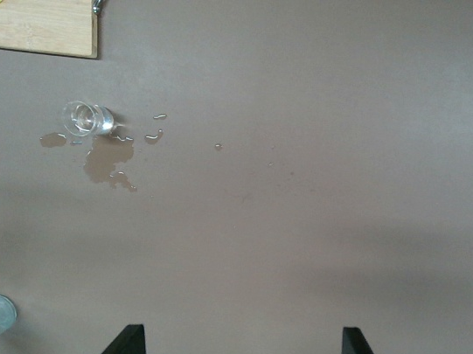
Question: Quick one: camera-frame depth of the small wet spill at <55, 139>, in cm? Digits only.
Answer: 54

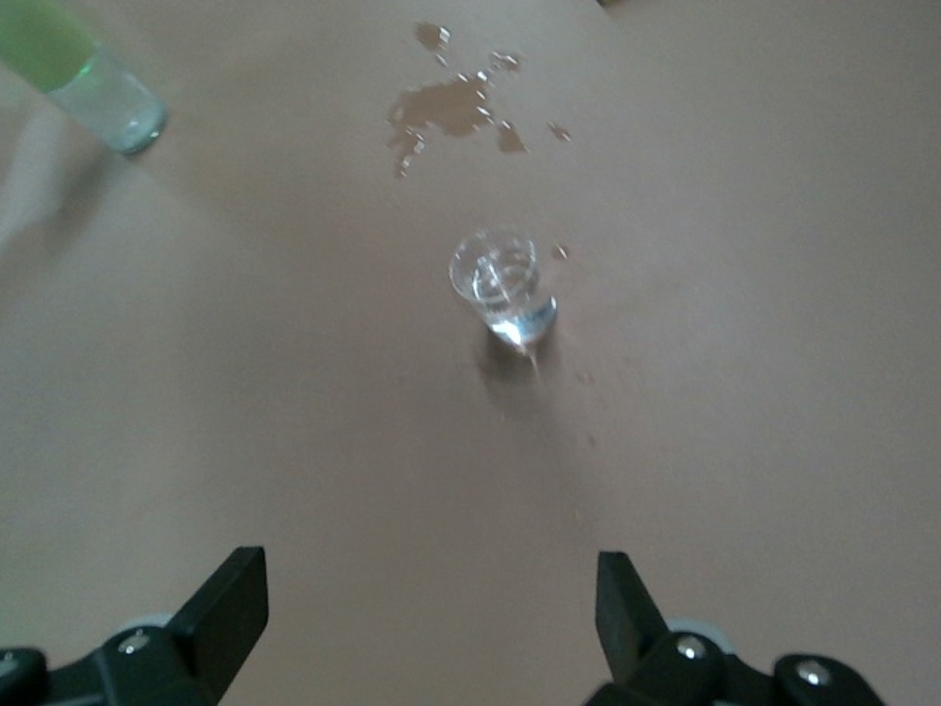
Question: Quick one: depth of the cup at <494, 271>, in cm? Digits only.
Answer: 37

